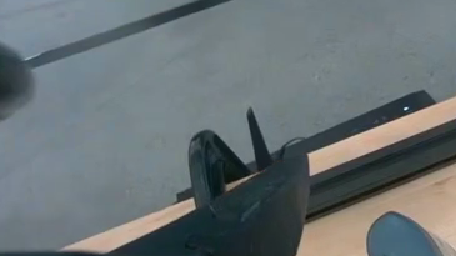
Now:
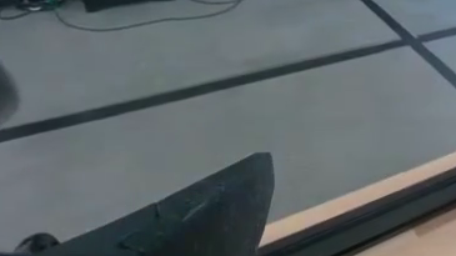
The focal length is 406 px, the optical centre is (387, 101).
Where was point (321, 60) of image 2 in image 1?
out of view
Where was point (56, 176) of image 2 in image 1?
[204, 53]
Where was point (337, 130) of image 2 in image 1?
[446, 2]
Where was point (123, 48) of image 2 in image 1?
out of view
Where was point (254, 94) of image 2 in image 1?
out of view
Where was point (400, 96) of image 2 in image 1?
out of view
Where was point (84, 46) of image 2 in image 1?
out of view
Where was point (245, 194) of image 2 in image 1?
on the gripper
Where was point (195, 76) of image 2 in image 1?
out of view
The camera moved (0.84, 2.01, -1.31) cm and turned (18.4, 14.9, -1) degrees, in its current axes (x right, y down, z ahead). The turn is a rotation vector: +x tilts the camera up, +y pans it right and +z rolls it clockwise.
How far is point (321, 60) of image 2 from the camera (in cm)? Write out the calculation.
Same point in image 1: out of view, so can't triangulate
Estimated depth ~ 209.6 cm
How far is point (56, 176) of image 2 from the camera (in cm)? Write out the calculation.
Same point in image 1: (204, 53)
Lens distortion: too large to triangulate
Estimated depth ~ 140.3 cm
